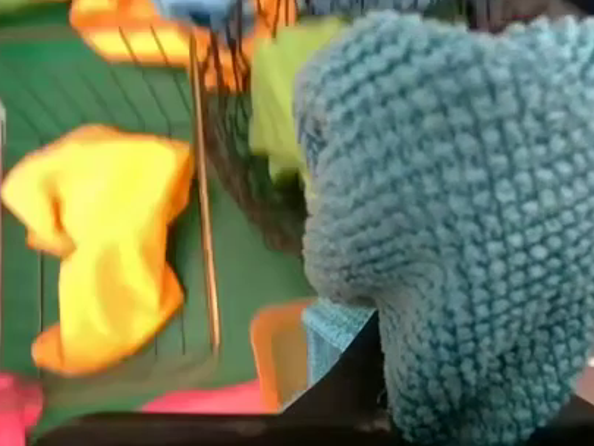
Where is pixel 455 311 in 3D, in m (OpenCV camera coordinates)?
(0.021, 0.012, 0.061)

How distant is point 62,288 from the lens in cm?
43.1

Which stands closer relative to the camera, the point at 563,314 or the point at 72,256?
the point at 563,314

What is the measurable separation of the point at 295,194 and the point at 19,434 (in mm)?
313

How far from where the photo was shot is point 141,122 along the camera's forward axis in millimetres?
517

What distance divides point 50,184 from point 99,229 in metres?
0.06

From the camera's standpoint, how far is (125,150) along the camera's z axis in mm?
428

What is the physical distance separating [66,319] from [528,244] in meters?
0.45

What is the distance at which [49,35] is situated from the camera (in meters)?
0.55

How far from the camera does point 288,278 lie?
46.5cm

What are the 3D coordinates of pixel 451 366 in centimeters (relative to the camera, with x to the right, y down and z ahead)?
(2.1, 1.9, 6.1)

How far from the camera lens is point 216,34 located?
0.51 meters

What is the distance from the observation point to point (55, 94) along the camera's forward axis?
529 millimetres

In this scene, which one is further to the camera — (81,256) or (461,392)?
(81,256)

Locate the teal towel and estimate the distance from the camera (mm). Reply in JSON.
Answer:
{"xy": [471, 393], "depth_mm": 59}

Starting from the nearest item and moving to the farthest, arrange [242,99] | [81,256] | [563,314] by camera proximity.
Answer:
[563,314], [81,256], [242,99]

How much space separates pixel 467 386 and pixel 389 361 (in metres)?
0.01

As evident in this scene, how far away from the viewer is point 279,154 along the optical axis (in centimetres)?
40.5
